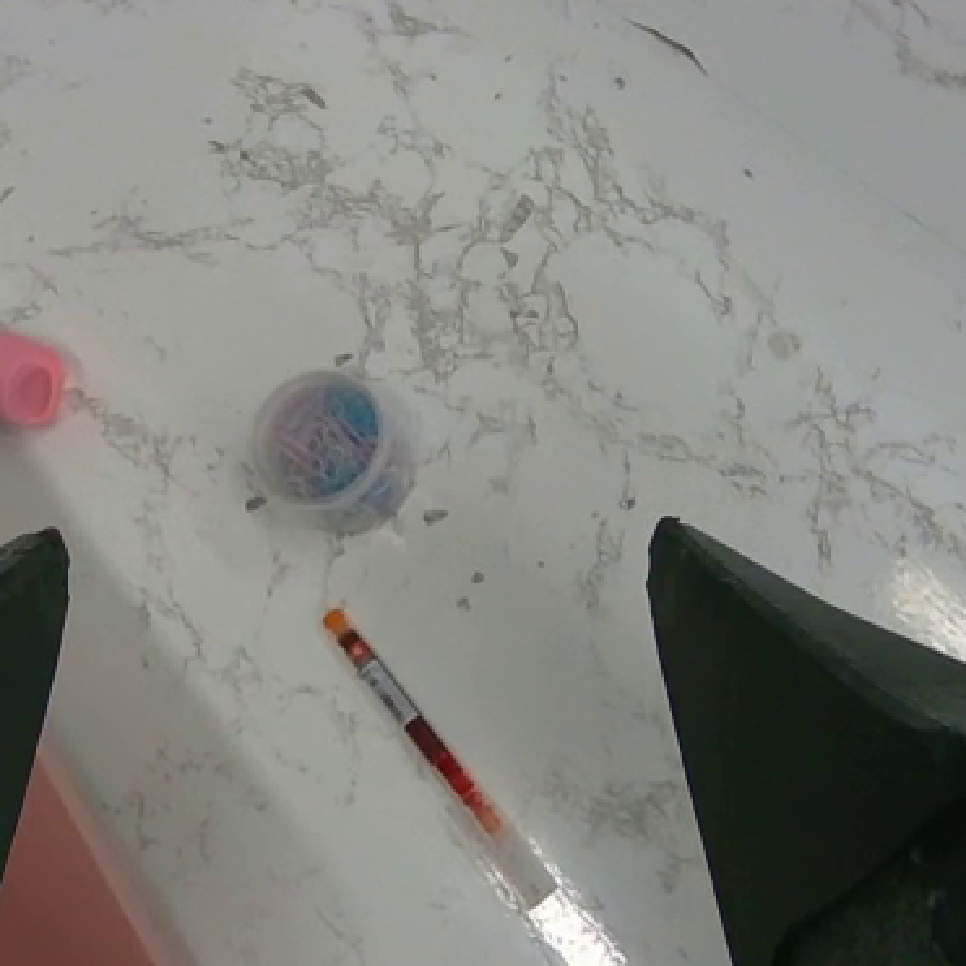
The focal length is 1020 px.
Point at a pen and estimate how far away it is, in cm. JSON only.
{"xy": [514, 860], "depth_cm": 39.7}
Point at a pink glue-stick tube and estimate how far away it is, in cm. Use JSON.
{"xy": [3, 373], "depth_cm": 48.9}
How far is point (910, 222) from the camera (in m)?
0.434
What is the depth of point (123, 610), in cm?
47.7
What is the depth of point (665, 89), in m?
0.487
